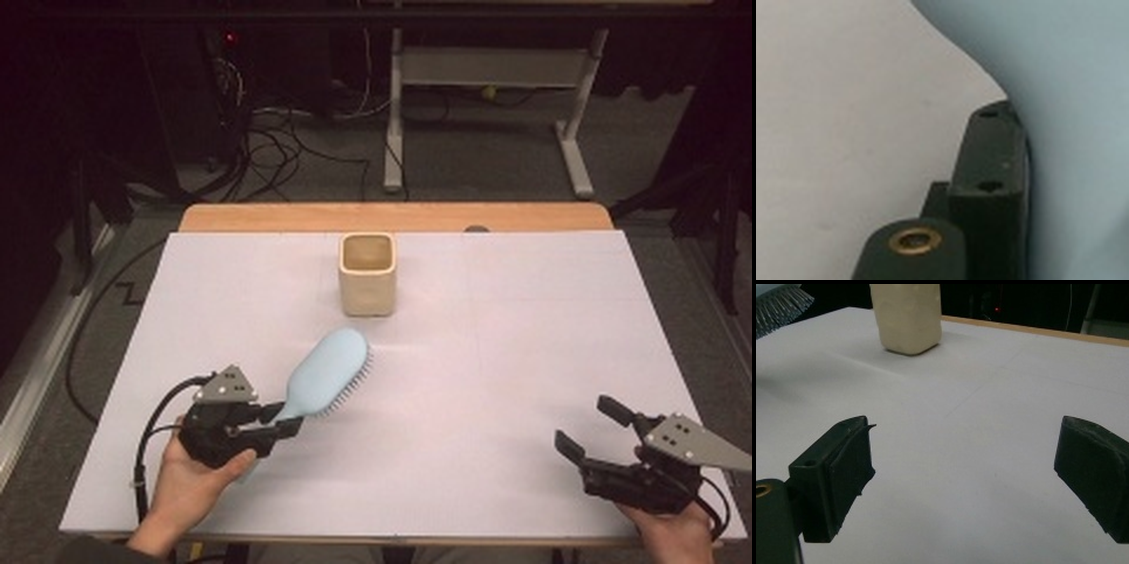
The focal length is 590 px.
**Question:** Which has more distance from the camera: the spot at [806, 256] or the hairbrush near [1092, 137]?
**Answer:** spot at [806, 256]

**Question:** Tell me which of the spot at [956, 23] and the spot at [858, 232] sits nearer to the lens.
**Answer:** spot at [956, 23]

**Question:** In terms of depth, which comes first from the camera: the spot at [792, 61] or the spot at [1108, 41]?
**Answer:** spot at [1108, 41]

